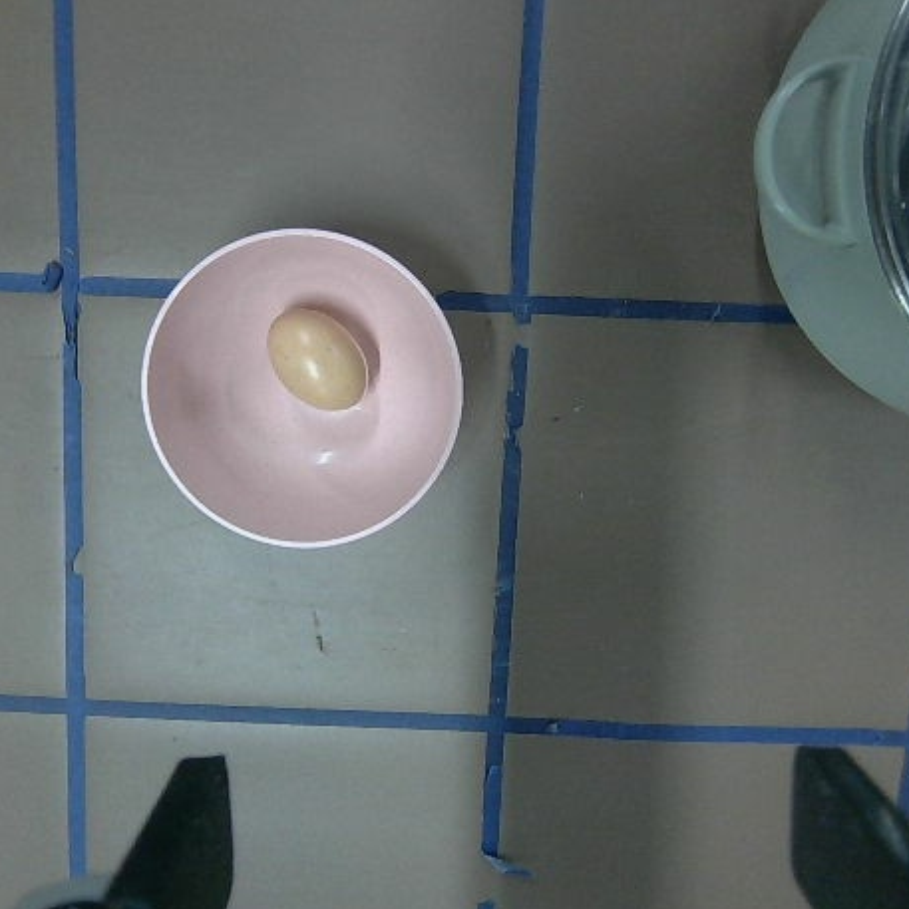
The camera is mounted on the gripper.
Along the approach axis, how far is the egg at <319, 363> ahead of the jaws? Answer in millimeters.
302 mm ahead.

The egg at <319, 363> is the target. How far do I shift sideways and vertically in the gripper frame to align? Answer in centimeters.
It's 6.9 cm left and 6.7 cm up in the gripper's frame.

